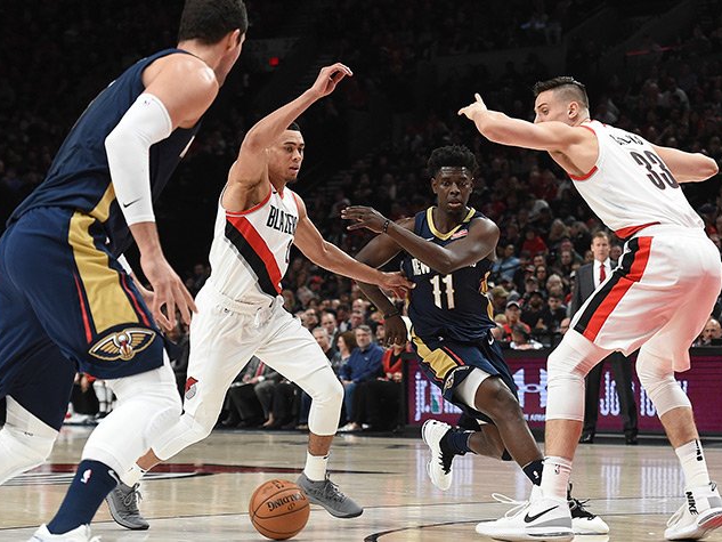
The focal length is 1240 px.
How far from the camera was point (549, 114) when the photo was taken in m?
5.90

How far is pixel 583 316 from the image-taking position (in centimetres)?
560

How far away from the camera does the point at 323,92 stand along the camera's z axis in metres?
5.23

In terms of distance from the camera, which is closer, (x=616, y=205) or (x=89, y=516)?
(x=89, y=516)

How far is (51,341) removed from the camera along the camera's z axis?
14.3ft

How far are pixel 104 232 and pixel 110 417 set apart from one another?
65 centimetres

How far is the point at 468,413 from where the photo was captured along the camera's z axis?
7.02 metres

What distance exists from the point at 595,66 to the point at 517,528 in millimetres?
18888

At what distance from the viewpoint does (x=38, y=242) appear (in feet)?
13.8

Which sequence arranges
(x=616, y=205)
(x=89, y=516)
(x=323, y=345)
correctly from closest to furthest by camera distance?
1. (x=89, y=516)
2. (x=616, y=205)
3. (x=323, y=345)

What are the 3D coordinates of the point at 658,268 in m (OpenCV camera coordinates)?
(1.33, -0.01, 5.50)

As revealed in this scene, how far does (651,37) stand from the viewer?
77.2 feet

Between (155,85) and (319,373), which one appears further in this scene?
(319,373)

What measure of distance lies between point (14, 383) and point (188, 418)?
6.35 feet

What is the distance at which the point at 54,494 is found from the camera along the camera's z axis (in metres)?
7.43

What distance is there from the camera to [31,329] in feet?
14.2

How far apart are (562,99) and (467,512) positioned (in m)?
2.23

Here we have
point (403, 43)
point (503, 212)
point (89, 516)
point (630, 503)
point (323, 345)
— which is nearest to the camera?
point (89, 516)

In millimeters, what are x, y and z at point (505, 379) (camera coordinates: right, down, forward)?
(783, 586, 6673)

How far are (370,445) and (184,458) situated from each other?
2471mm

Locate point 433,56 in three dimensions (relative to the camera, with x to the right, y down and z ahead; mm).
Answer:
(1526, -4483, 25829)

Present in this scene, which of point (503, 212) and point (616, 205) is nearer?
point (616, 205)

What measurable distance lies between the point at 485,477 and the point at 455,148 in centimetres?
292
